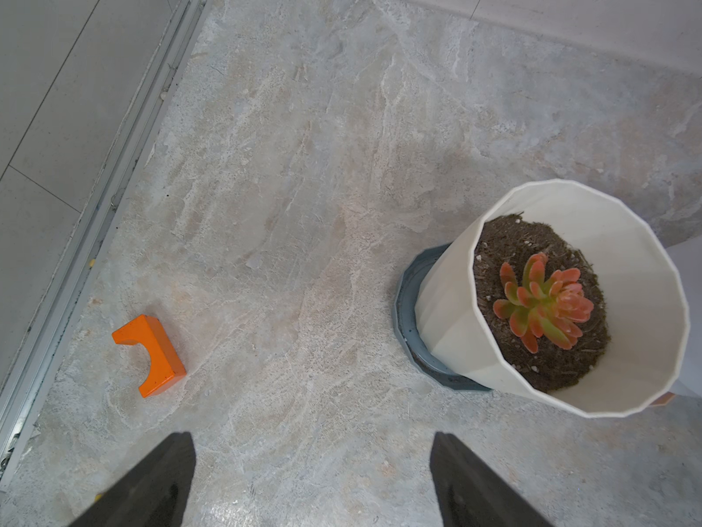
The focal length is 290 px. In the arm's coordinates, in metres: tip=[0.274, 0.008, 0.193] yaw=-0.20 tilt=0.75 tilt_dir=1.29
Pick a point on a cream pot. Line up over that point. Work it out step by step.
Cream pot: pixel (447, 328)
Where the gripper would land: (300, 392)
Gap right in the image ≈ 0.103 m
Gap up in the image ≈ 0.045 m
Image right, in the arm's axes = (cos(yaw), sin(yaw)) = (cos(-0.20), sin(-0.20)) = (0.980, -0.199)
Image up, in the arm's axes = (-sin(yaw), cos(yaw)) = (0.199, 0.980)
Move = gap right * image right + gap up * image up = 0.103 * (0.980, -0.199) + 0.045 * (0.199, 0.980) = (0.110, 0.024) m
New position = tip + move = (0.274, 0.008) + (0.110, 0.024) = (0.384, 0.032) m
Distance to move = sqrt(0.110^2 + 0.024^2) = 0.113 m
Already lined up (within 0.02 m)? 0.113 >= 0.02, so no
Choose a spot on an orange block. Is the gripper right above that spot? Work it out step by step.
Orange block: pixel (149, 355)
Where the gripper would land: (300, 392)
Gap right in the image ≈ -0.128 m
Gap up in the image ≈ 0.031 m
Image right, in the arm's axes = (cos(yaw), sin(yaw)) = (cos(-0.20), sin(-0.20)) = (0.980, -0.199)
Image up, in the arm's axes = (-sin(yaw), cos(yaw)) = (0.199, 0.980)
Move = gap right * image right + gap up * image up = -0.128 * (0.980, -0.199) + 0.031 * (0.199, 0.980) = (-0.119, 0.056) m
New position = tip + move = (0.274, 0.008) + (-0.119, 0.056) = (0.155, 0.064) m
Distance to move = sqrt((-0.119)^2 + 0.056^2) = 0.132 m
Lined up (within 0.02 m)? 0.132 >= 0.02, so no
